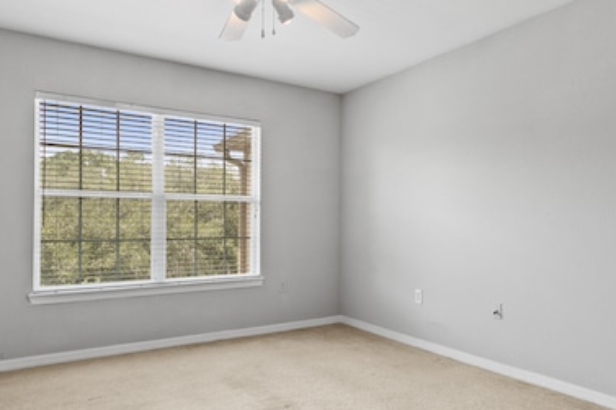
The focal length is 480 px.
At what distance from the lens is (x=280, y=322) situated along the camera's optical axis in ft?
15.6

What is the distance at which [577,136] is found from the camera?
2.87 m

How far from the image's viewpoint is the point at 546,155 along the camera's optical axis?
120 inches

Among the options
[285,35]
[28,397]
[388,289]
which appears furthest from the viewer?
[388,289]

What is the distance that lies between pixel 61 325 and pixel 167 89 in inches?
82.0

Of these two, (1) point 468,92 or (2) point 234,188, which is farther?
(2) point 234,188

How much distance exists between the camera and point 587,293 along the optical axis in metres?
2.77

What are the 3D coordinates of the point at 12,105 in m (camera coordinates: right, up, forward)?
(-2.13, 0.72, 3.75)

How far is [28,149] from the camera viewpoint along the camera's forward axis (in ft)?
12.5

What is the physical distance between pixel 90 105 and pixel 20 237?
1.13 m

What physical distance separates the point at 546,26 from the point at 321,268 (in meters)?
3.01

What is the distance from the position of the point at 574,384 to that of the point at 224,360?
8.07 feet

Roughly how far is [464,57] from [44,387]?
3736 mm

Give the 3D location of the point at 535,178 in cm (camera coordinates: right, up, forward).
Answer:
(153, 17, 313)

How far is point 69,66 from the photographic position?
3939mm

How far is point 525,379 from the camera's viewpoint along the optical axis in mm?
3097

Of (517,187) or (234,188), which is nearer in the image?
(517,187)

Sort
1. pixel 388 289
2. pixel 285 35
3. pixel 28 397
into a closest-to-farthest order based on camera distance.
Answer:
pixel 28 397
pixel 285 35
pixel 388 289

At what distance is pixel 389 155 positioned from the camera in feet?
14.7

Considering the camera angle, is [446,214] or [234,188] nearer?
[446,214]

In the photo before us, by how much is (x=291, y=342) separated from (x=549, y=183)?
2.52 meters

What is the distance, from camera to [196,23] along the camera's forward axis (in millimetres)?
3479

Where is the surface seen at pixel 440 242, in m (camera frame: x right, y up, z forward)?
(1.09, -0.31, 3.88)
